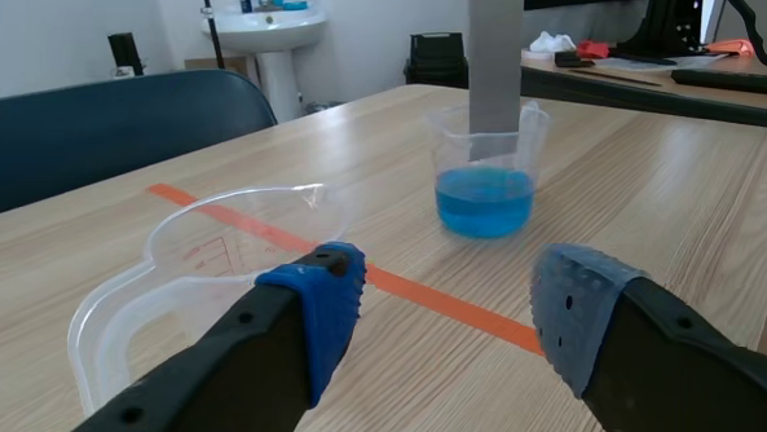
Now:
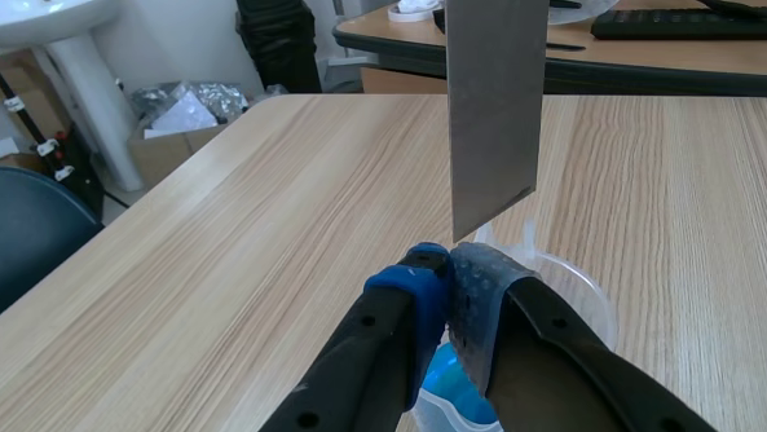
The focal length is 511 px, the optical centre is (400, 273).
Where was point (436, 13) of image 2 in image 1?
[557, 54]
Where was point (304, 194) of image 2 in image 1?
[411, 129]
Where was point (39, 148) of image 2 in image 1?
hidden
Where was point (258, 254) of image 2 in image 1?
[369, 147]
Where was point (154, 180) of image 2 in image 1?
hidden
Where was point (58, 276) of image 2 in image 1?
[244, 139]
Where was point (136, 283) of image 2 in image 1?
[289, 148]
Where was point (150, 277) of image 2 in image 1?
[299, 147]
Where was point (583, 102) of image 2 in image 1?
[640, 116]
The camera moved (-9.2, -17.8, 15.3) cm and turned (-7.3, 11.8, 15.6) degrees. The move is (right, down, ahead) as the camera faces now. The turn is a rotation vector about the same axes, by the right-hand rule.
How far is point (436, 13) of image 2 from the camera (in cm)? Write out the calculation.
Match in image 1: (557, 54)
Lens distortion: small
With the camera's turn undone = (557, 54) rotated by (7.3, -11.8, -15.6) degrees = (380, -41)
Parallax in x = 380 - 436 = -56 px
Pixels from centre = 380 - 400 = -20 px
Depth = (focal length * move right - pixels from centre * move ahead) / parallax = (511 * (-9.2) - (-20) * 15.3) / (-56) = (-4701.2 - (-306)) / (-56) = -4395.2 / (-56) = 78.5 cm
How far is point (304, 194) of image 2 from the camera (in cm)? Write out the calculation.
Match in image 1: (411, 129)
Lens distortion: small
With the camera's turn undone = (411, 129) rotated by (7.3, -11.8, -15.6) degrees = (252, 69)
Parallax in y = 69 - 194 = -125 px
Pixels from centre = 69 - 273 = -204 px
Depth = (focal length * move down - pixels from centre * move ahead) / parallax = (511 * (-17.8) - (-204) * 15.3) / (-125) = (-9095.8 - (-3121.2)) / (-125) = -5974.6 / (-125) = 47.8 cm
